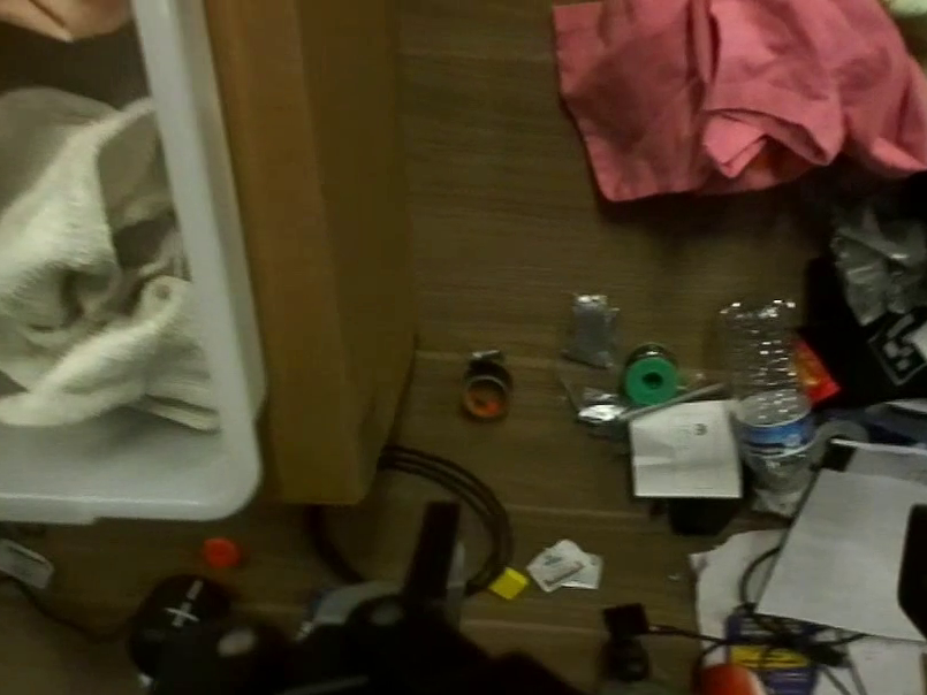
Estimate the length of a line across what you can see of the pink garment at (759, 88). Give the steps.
Actual size: about 25.4 cm
Endpoints: (565, 104), (922, 75)
Apparent size = sqrt((922 - 565)^2 + (104 - 75)^2) = 358 px
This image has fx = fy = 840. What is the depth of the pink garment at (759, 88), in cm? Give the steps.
Depth = focal length * actual size / apparent size = 840 * 25.4 / 358 = 59.6 cm
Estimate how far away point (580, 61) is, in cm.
63.7
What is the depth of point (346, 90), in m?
0.504
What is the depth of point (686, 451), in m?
0.800
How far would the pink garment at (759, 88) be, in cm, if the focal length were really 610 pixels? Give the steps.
Depth = focal length * actual size / apparent size = 610 * 25.4 / 358 = 43.3 cm
